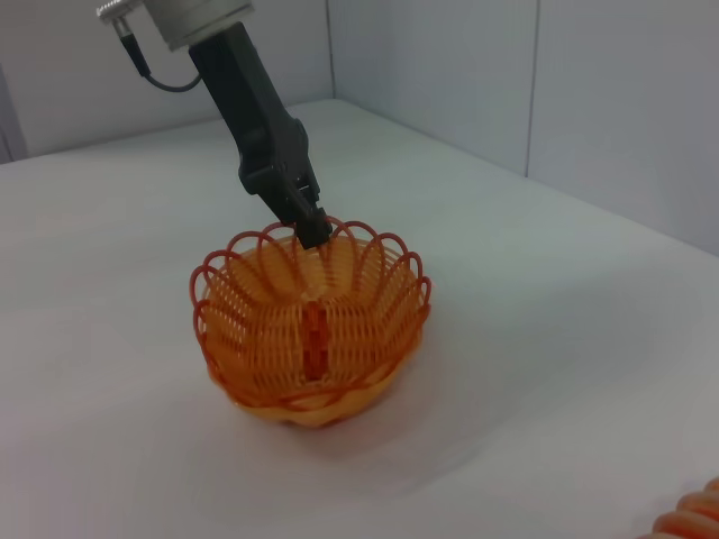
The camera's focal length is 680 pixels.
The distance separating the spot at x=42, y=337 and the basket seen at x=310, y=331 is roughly 0.199 metres.
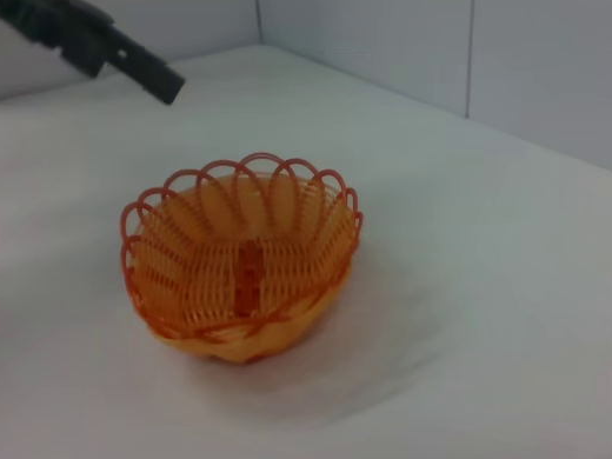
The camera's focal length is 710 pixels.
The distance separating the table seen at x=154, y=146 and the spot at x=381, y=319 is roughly 0.351 metres.
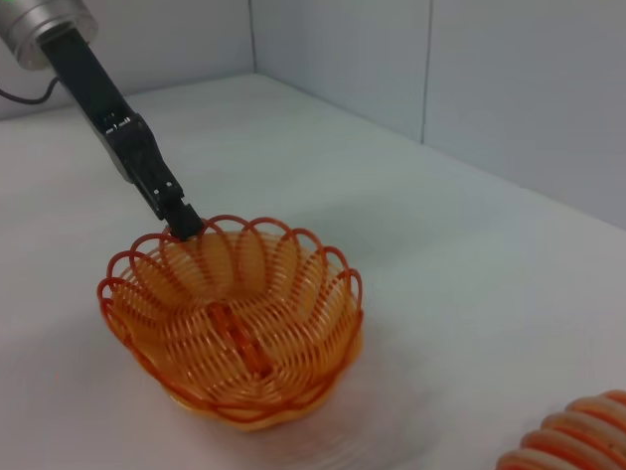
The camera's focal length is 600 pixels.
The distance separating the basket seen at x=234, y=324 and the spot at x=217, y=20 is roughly 0.650 metres.
